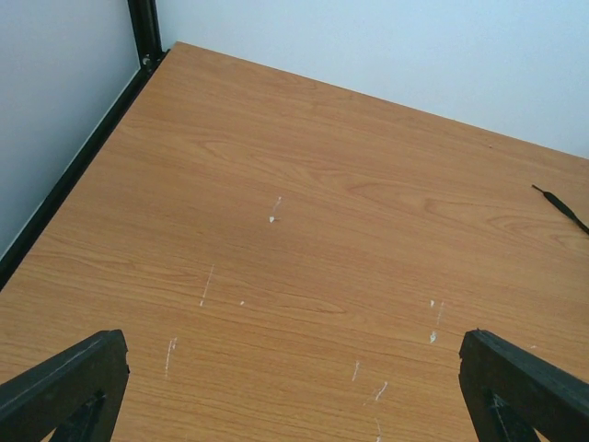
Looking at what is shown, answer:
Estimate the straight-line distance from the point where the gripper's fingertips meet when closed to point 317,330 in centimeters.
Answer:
27.9

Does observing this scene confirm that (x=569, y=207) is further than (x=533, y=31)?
Yes

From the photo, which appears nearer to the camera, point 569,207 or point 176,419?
point 176,419

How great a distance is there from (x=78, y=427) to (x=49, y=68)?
1.436 feet

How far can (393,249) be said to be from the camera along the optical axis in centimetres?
43.4

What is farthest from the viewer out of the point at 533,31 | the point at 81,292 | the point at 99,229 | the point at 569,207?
the point at 569,207

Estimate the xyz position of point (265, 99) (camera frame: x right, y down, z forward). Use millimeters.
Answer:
(-38, -184, 539)

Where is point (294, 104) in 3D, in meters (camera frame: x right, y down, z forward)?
(0.005, -0.179, 0.545)

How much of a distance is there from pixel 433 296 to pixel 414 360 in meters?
0.080

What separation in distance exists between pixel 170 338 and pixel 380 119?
43.6 centimetres

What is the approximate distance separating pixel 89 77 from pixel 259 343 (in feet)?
1.320

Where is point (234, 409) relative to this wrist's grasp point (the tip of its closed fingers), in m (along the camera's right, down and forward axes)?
(-0.050, 0.128, 0.216)

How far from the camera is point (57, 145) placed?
1.435ft

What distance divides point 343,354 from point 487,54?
1.494ft

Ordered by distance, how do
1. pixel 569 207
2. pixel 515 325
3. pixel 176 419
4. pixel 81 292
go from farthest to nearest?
1. pixel 569 207
2. pixel 515 325
3. pixel 81 292
4. pixel 176 419

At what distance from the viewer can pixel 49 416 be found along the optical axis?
0.067 metres

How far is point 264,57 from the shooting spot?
57.5cm

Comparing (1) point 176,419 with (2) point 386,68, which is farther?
(2) point 386,68

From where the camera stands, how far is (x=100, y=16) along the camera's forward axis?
17.89 inches

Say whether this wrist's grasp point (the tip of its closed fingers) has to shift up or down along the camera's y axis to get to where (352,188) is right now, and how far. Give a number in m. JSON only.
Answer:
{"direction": "up", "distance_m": 0.080}

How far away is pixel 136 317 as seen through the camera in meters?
0.337

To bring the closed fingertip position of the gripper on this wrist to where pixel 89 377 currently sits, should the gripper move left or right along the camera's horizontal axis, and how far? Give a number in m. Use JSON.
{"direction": "left", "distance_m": 0.045}

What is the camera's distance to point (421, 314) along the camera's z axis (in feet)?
1.292

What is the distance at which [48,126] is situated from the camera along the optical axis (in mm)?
413

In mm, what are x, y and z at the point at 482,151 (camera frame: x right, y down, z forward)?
(305, -114, 569)

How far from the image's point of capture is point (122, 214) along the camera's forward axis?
0.392 m

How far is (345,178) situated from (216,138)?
0.179 meters
